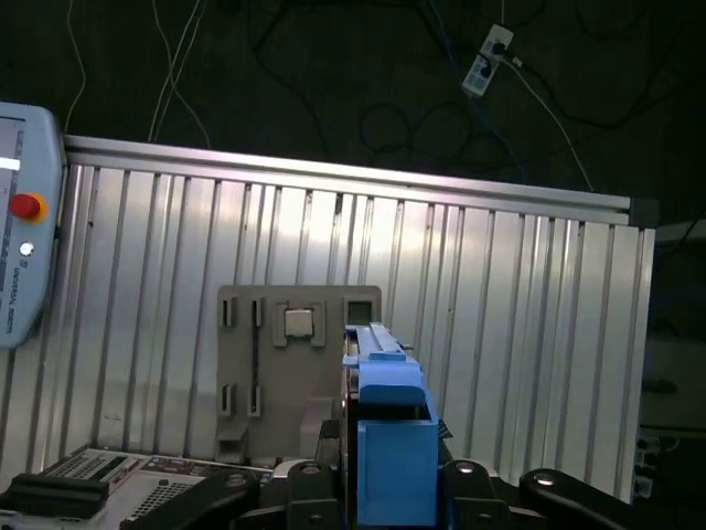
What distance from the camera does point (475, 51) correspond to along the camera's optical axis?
1407 millimetres

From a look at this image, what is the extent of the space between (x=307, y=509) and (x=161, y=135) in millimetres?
1545

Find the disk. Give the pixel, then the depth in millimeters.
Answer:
(389,433), 114 millimeters

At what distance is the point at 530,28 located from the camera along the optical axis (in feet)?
4.632

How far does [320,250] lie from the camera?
1.858 feet

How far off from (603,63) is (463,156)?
55.3cm

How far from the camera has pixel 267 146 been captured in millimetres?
1418

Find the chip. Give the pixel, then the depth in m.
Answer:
(298,322), 0.542 m

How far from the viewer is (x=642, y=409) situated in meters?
1.006

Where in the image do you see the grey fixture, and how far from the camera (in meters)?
(289, 371), 0.553 meters

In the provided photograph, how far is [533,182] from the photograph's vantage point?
4.616 feet

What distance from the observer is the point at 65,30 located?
143.6 cm

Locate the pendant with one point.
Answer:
(17, 239)

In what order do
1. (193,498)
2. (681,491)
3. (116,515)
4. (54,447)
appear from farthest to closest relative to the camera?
(681,491), (54,447), (116,515), (193,498)

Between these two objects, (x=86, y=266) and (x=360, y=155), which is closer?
(x=86, y=266)

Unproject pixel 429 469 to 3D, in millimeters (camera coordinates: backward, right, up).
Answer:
(-114, 21, -52)

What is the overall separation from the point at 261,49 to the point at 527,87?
87.6 centimetres

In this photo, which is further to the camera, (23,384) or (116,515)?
(23,384)

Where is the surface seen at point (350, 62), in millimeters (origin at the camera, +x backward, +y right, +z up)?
(-1416, -3, 680)

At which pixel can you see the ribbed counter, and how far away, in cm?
(507, 298), 56.7 cm

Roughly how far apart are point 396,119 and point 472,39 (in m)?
0.361

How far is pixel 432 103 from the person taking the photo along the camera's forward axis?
1411 millimetres
